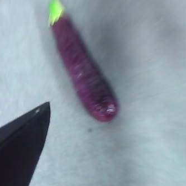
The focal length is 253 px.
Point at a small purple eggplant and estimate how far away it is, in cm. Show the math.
Position in the image: (84, 71)
Endpoints: (65, 68), (89, 54)
Size in the image = sqrt((89 - 65)**2 + (68 - 54)**2) = 28 px
Physical size ~ 3.4 cm
Depth = focal length * physical size / size in the image = 253 * 3.4 / 28 = 30.7 cm
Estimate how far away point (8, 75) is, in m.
0.341
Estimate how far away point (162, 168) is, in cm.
31.5
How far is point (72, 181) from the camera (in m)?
0.313
